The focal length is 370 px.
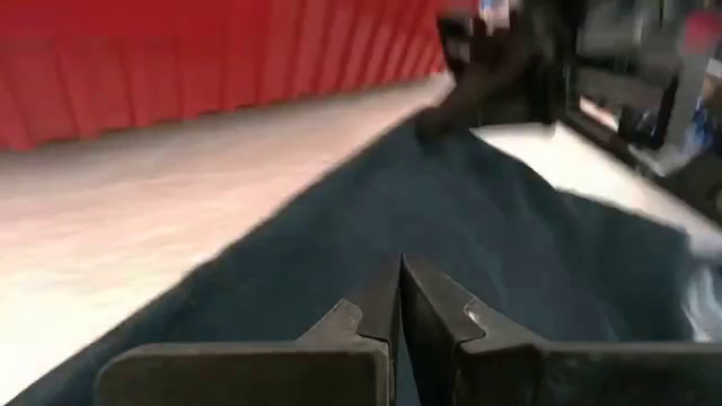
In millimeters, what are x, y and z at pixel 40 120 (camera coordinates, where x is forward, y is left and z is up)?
(207, 186, 50)

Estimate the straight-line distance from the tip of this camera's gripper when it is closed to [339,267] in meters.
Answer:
0.13

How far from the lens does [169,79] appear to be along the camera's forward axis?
24.5 cm

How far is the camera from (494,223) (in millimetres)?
311

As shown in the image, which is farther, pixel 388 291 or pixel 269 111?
pixel 269 111

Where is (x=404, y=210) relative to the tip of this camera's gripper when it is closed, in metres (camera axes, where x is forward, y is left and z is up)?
(0.180, -0.022, 0.016)

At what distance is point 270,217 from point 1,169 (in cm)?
15.9

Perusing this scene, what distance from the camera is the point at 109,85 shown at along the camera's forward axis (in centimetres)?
22.1

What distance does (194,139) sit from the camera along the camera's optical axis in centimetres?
28.9

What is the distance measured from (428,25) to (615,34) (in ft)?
0.80

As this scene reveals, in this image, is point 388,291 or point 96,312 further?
point 96,312

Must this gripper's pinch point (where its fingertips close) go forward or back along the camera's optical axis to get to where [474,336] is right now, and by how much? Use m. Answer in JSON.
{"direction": "back", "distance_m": 0.050}

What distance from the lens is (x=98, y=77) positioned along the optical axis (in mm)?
214

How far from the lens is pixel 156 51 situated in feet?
0.74

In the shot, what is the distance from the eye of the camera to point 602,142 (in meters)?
0.51

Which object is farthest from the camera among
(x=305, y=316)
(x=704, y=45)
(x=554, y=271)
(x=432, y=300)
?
(x=554, y=271)

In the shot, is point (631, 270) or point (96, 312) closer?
point (96, 312)

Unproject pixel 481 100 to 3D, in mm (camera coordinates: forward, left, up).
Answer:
(213, -68, 62)

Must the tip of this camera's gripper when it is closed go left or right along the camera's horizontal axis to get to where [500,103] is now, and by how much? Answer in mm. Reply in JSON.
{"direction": "right", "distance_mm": 72}

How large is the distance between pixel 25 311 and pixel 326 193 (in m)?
0.17

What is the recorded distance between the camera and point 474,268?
27.5 centimetres

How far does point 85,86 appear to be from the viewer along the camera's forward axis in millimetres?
212

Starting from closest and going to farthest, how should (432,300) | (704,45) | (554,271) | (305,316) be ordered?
1. (432,300)
2. (704,45)
3. (305,316)
4. (554,271)

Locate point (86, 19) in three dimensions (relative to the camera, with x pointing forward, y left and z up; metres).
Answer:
(0.191, 0.147, 0.099)

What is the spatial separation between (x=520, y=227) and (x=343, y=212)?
0.522ft

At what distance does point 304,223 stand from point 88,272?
0.392ft
